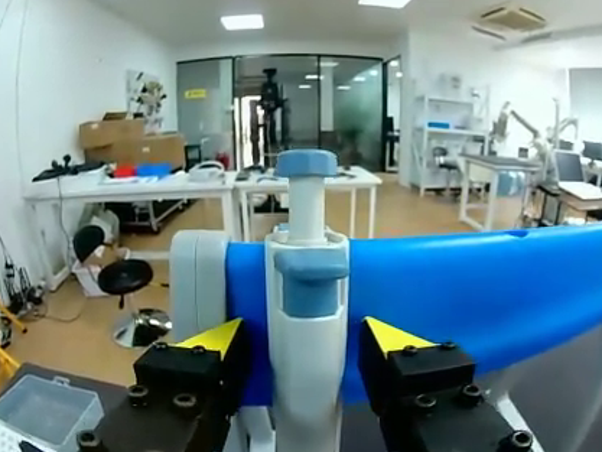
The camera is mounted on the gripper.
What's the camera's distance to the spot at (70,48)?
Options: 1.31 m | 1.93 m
1.93 m
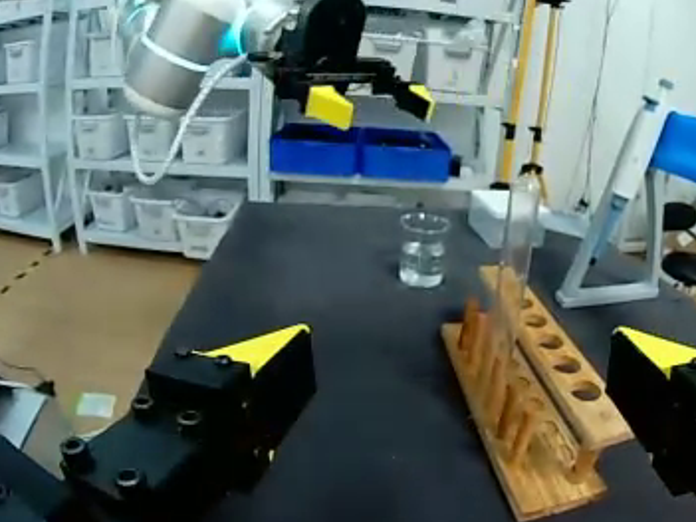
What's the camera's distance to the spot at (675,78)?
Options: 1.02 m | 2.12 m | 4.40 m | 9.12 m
2.12 m
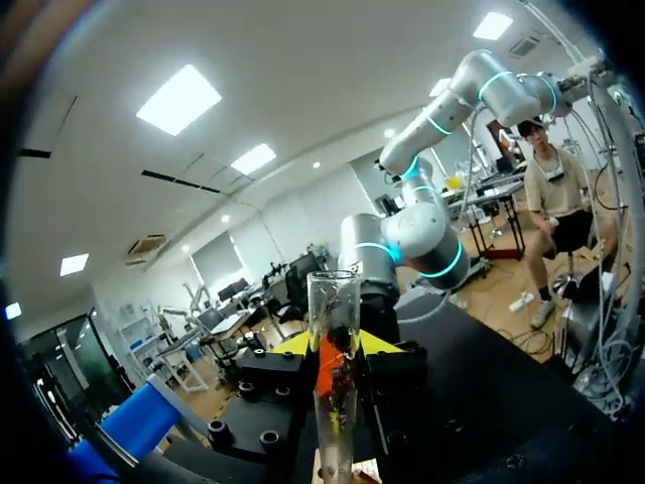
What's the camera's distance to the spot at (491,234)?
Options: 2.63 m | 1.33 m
2.63 m
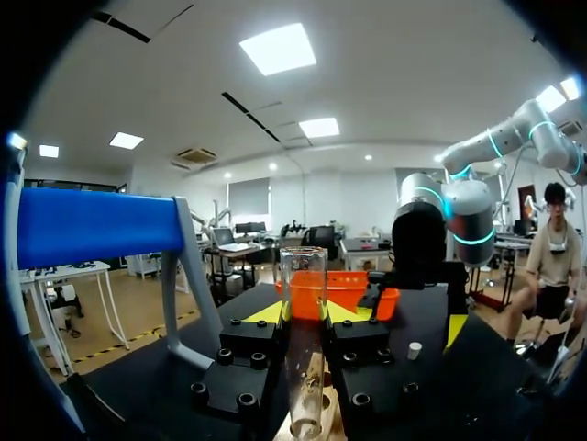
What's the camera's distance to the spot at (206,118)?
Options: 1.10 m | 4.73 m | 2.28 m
2.28 m
